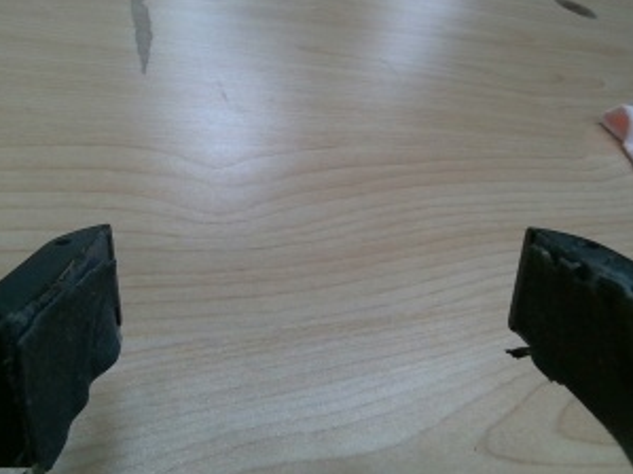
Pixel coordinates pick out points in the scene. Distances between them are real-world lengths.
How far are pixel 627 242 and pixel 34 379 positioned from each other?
249 millimetres

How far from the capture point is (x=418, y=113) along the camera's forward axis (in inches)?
9.97

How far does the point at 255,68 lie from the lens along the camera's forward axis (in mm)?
235

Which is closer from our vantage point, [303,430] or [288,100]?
[303,430]

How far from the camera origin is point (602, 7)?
0.571 m

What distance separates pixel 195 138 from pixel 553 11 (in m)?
0.468

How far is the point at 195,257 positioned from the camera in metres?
0.143

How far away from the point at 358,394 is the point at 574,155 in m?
0.217

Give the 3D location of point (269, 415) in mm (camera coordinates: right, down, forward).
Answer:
(-12, 46, 117)

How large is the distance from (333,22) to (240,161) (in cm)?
17.3

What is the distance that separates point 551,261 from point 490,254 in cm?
10.3

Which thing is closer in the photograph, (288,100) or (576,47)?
(288,100)

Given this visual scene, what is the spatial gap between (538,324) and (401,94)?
0.639ft

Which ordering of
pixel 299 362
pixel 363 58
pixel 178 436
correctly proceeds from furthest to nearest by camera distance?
pixel 363 58 → pixel 299 362 → pixel 178 436

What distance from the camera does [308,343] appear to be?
13.5 centimetres

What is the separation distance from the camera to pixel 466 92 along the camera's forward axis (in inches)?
11.50

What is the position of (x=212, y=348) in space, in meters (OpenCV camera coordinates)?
(-0.029, 0.031, 0.124)

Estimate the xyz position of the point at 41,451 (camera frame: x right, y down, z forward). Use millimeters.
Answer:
(-40, 31, 62)

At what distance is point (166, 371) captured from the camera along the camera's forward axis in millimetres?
115

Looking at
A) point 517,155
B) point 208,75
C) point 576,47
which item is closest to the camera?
point 208,75

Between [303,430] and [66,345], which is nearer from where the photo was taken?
[66,345]

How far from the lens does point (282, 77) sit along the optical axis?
0.238m

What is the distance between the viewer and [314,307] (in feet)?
0.473
